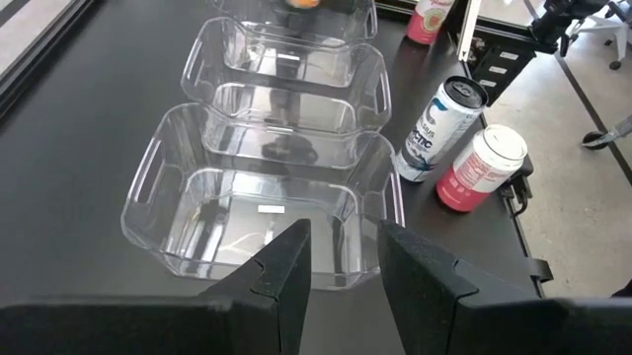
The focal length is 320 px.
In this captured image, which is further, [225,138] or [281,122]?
[281,122]

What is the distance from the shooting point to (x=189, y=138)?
1.213 ft

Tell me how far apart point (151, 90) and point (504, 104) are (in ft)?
7.305

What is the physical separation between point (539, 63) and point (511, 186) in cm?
262.5

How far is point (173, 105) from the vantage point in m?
0.467

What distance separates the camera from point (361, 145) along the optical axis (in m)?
0.400

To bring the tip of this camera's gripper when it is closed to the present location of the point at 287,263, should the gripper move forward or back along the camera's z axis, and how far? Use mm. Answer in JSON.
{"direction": "back", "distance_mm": 38}

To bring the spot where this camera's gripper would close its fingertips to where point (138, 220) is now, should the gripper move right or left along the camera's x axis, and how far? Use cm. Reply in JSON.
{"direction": "left", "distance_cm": 17.1}

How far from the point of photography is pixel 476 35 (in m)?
0.771

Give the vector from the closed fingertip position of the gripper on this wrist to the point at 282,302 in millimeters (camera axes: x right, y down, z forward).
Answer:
(-17, 4, -50)

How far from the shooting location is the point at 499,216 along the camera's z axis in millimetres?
464

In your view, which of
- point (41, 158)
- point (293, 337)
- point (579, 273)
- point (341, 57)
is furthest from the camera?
point (579, 273)

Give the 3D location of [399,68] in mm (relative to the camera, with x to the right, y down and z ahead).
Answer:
(159, -221, 625)

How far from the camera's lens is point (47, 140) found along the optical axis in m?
0.400

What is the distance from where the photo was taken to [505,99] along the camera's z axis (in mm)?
2138

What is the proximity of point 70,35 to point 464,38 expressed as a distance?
0.748 meters

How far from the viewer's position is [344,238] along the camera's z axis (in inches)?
15.76

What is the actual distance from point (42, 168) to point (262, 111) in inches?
11.14

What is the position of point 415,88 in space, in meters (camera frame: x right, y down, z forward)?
(0.181, -0.174, 0.599)

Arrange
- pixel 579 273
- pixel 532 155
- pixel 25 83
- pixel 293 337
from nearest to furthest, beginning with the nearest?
pixel 293 337 → pixel 25 83 → pixel 579 273 → pixel 532 155

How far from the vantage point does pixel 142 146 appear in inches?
16.52

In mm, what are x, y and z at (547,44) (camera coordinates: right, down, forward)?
(567, -337, 783)

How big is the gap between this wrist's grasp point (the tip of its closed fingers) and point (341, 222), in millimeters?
305

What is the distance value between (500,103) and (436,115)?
207.0 centimetres

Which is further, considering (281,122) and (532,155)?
(532,155)

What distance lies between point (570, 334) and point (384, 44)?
0.706 m

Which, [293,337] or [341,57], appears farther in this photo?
[341,57]
